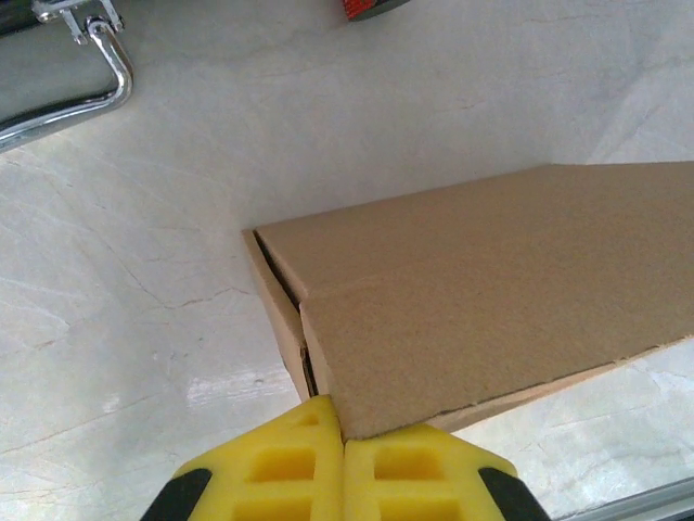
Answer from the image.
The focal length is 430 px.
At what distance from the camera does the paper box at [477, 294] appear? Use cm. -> around 10.5 cm
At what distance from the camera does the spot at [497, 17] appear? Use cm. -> around 24.6 cm
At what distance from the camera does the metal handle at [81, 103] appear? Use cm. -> around 18.7 cm
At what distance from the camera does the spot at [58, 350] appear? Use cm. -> around 21.5 cm
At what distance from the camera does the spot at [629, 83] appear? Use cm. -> around 28.4 cm
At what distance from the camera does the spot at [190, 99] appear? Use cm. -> around 20.8 cm
